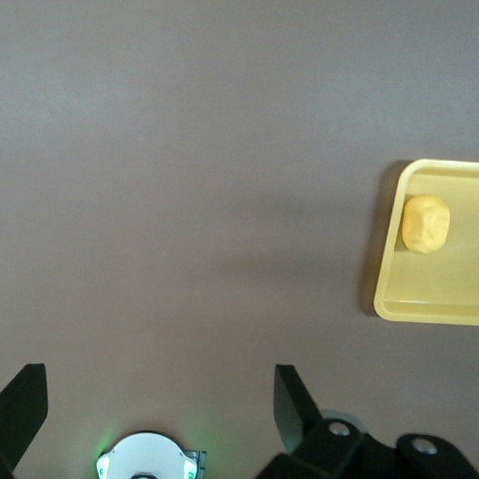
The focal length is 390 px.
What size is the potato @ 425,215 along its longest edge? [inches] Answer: about 3.5 in
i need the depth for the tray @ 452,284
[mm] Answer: about 637 mm
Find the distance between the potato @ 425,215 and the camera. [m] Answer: about 0.571 m
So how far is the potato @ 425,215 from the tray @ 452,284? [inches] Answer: about 6.1 in
